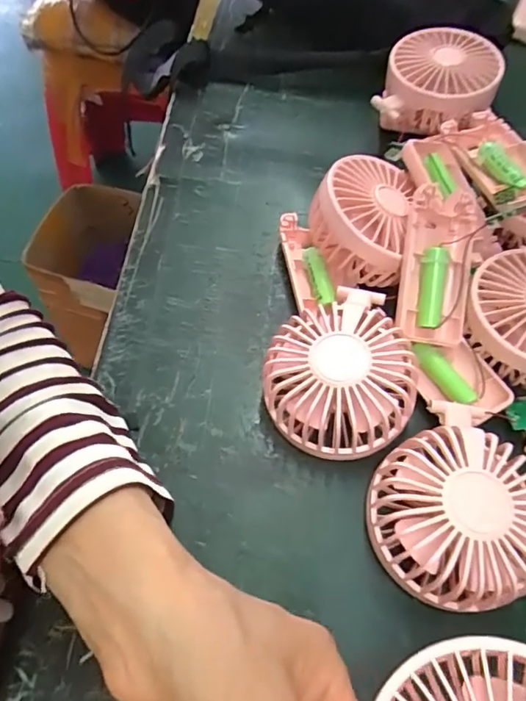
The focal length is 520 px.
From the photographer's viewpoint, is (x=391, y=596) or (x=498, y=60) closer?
(x=391, y=596)

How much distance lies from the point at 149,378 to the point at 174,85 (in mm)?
292

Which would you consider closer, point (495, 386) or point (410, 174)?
point (495, 386)

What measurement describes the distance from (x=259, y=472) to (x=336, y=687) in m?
0.123

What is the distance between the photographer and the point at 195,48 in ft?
1.552

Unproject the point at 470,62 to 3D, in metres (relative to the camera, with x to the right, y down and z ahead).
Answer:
(0.159, -0.220, 0.401)

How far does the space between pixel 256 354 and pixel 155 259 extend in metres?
0.105

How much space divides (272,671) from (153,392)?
18.2cm

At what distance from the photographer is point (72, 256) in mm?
1047

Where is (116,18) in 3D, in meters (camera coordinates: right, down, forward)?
(-0.230, -0.520, 0.821)

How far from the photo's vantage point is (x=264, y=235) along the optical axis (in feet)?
1.270

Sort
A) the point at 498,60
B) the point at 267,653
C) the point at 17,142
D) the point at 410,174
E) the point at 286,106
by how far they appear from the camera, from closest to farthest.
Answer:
the point at 267,653, the point at 410,174, the point at 498,60, the point at 286,106, the point at 17,142

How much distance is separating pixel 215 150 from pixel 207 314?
6.16 inches

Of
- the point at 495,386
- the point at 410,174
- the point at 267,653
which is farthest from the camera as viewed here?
the point at 410,174

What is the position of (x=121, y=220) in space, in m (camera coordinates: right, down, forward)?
(-0.260, -0.240, 0.963)

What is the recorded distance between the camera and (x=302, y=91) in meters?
0.473

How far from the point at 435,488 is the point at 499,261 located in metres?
0.161

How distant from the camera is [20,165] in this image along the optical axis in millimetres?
1462

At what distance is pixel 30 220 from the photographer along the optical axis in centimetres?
152.7

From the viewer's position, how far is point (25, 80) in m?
1.368

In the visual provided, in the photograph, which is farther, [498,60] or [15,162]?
[15,162]

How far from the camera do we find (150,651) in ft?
0.611

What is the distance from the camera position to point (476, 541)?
0.243 metres
